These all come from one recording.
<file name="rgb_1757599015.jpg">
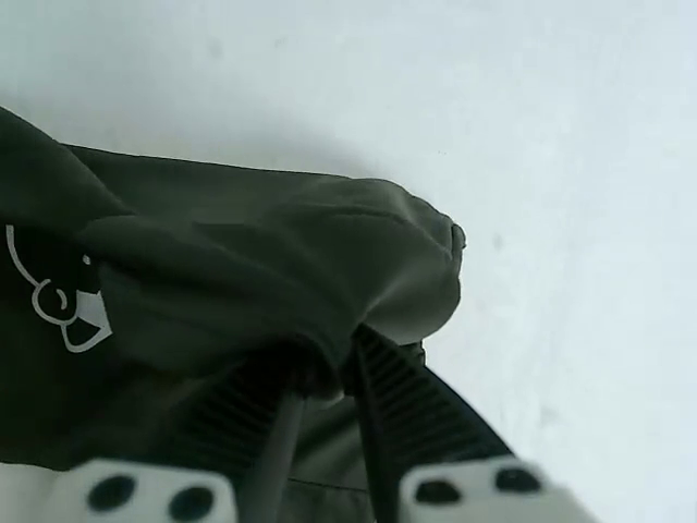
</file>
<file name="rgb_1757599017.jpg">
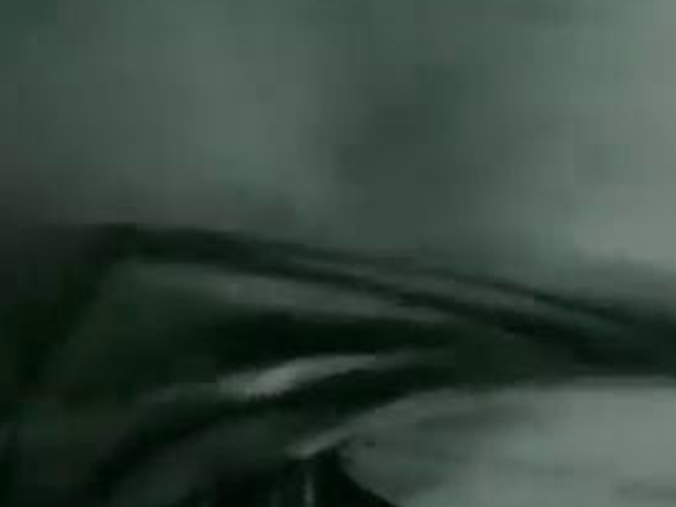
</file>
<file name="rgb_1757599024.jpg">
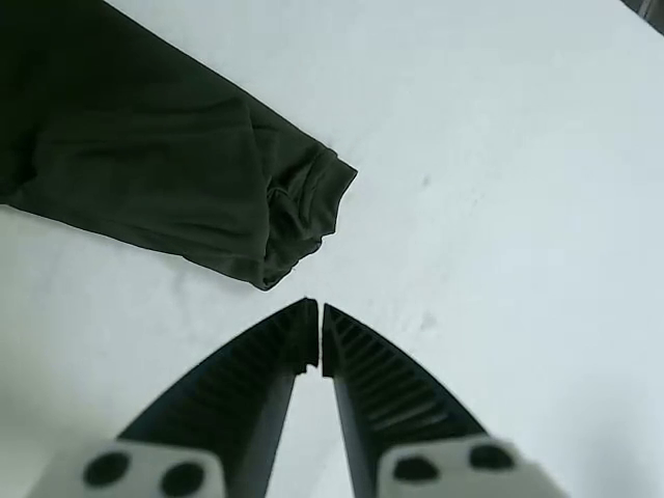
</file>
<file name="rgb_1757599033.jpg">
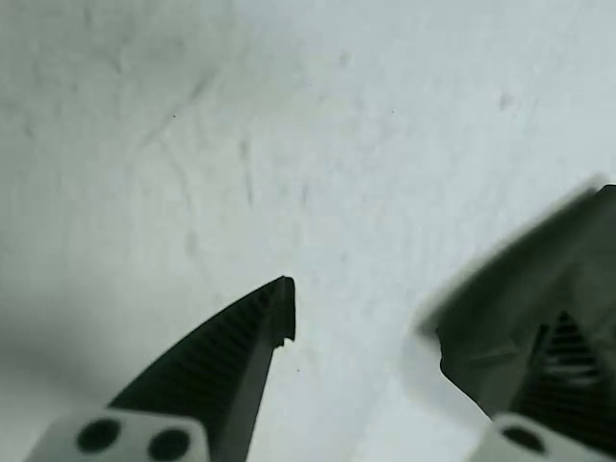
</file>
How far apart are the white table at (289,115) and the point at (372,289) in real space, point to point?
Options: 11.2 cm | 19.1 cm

11.2 cm

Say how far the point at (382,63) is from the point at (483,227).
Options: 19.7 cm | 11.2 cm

11.2 cm

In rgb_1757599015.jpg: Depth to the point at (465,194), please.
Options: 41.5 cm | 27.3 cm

27.3 cm

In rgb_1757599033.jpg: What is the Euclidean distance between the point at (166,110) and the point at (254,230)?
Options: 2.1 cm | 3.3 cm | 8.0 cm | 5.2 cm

8.0 cm

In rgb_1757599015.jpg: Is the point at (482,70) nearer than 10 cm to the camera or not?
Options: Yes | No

No

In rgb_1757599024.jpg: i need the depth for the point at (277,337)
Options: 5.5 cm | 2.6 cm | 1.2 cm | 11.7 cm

11.7 cm

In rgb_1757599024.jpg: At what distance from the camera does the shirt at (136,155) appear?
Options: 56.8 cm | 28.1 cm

28.1 cm

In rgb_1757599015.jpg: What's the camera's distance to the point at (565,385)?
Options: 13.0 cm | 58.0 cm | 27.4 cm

27.4 cm

